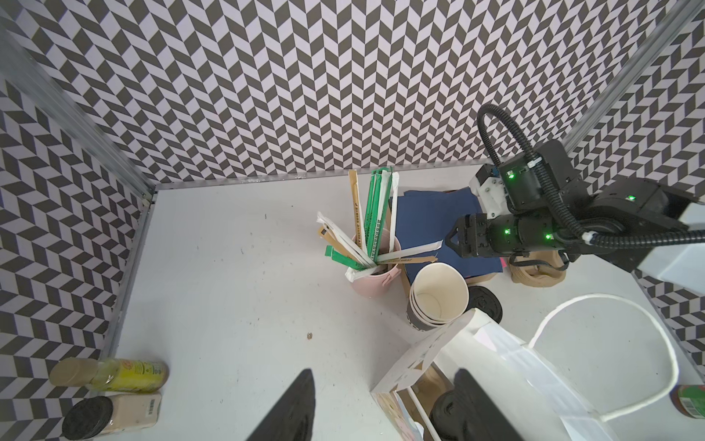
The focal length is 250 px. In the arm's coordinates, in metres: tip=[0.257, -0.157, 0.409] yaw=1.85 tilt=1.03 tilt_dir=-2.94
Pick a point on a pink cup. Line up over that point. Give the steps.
Pink cup: pixel (370, 287)
Where the gripper would land: (345, 397)
Offset right in the image ≈ 0.038 m
Offset up in the image ≈ 0.166 m
Image right, in the arm's axes = (cos(yaw), sin(yaw)) = (cos(1.85), sin(1.85)) = (-0.276, 0.961)
Image up, in the arm's axes = (-sin(yaw), cos(yaw)) = (-0.961, -0.276)
Move = offset right × image right + offset up × image up = 0.038 × (-0.276, 0.961) + 0.166 × (-0.961, -0.276) = (-0.170, -0.009) m
New position = tip + move = (0.257, -0.157) + (-0.170, -0.009) = (0.087, -0.166) m
Length of the move = √((-0.170)² + (-0.009)²) = 0.170 m
Lined up already (within 0.02 m)? 0.170 ≥ 0.02, so no
